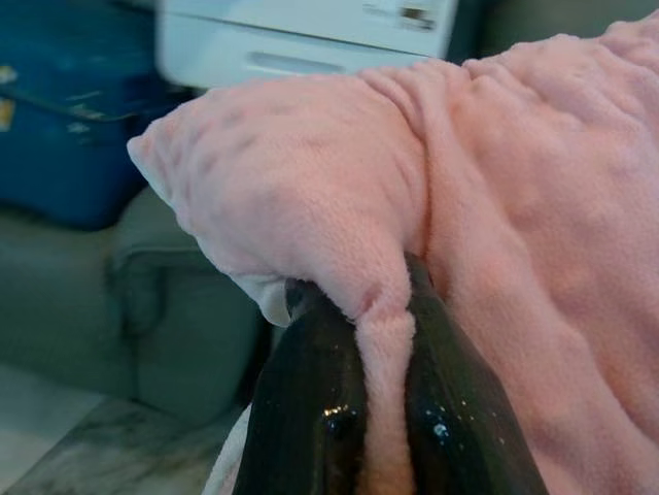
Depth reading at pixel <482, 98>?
About 13.1 cm.

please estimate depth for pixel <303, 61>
About 55.6 cm.

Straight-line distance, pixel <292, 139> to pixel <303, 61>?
About 51.7 cm.

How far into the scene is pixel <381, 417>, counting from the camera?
About 6.1 cm.

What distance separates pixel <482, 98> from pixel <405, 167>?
About 4.9 cm.

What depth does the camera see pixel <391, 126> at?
About 11.6 cm.

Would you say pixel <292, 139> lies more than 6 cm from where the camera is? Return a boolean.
True

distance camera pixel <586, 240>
About 9.9 cm.

